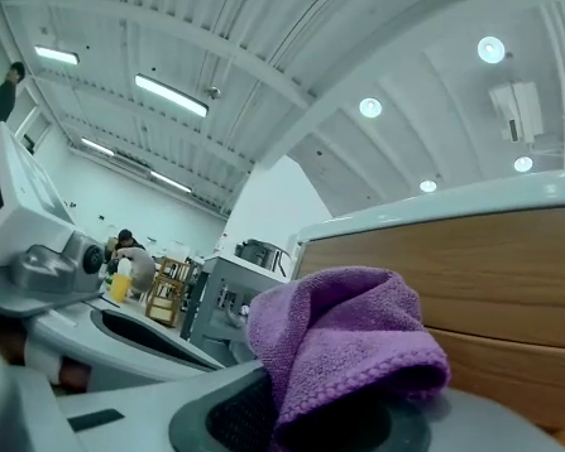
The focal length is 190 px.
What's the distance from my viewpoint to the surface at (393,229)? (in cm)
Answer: around 14 cm
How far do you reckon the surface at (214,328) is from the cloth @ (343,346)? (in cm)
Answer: around 90 cm
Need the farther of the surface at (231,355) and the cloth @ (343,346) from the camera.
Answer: the surface at (231,355)
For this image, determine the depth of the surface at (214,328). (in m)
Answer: around 0.78 m
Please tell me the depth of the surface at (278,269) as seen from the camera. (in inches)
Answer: around 107 in
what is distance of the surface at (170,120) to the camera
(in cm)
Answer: around 308 cm
